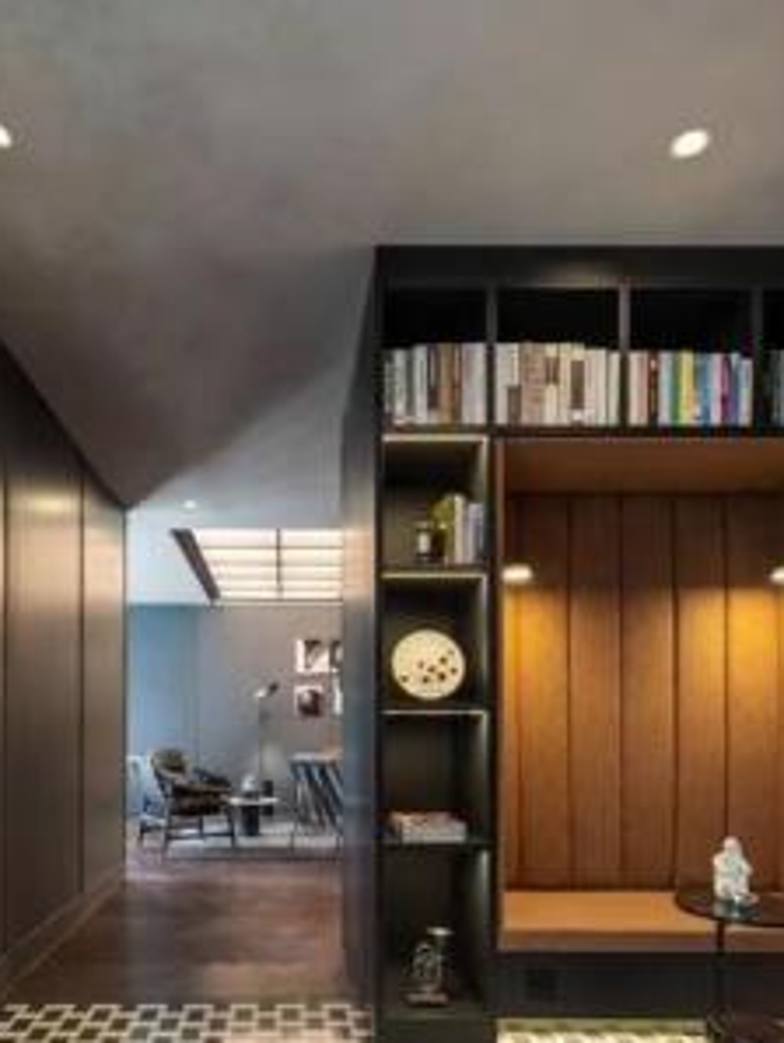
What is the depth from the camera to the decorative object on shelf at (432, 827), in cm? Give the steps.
Opposite edges: (388, 827), (467, 827)
Real span across the view ≈ 30.8 cm
Apparent span = 467 − 388 = 79 px
Focal length ≈ 880 px
Distance from the camera = focal length × real span ÷ apparent span = 880 × 30.8 ÷ 79 = 343.1 cm
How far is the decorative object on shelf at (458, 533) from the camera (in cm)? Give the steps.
Opposite edges: (458, 492), (458, 565)
Real span across the view ≈ 28.2 cm
Apparent span = 565 − 492 = 73 px
Distance from the camera = focal length × real span ÷ apparent span = 880 × 28.2 ÷ 73 = 339.9 cm
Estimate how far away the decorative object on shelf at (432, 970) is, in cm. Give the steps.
Opposite edges: (431, 925), (427, 1005)
Real span across the view ≈ 31.1 cm
Apparent span = √((431 − 427)² + (1005 − 925)²) = 80 px
Distance from the camera = focal length × real span ÷ apparent span = 880 × 31.1 ÷ 80 = 342.1 cm
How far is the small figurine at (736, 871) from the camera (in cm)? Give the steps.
Opposite edges: (729, 835), (734, 906)
Real span across the view ≈ 23.9 cm
Apparent span = √((734 − 729)² + (906 − 835)²) = 71 px
Distance from the camera = focal length × real span ÷ apparent span = 880 × 23.9 ÷ 71 = 296.2 cm
